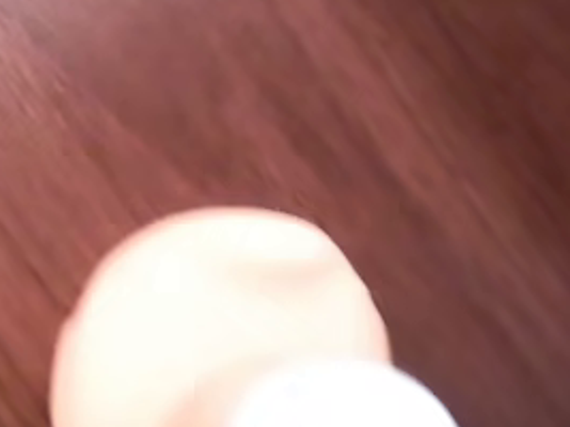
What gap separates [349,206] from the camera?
0.23 m

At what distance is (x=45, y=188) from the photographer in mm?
211

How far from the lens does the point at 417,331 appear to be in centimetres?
24.1

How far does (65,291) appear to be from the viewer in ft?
0.71

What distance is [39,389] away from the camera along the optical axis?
0.22 meters

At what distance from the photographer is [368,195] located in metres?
0.23

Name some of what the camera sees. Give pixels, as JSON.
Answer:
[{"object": "duck", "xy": [214, 402]}]
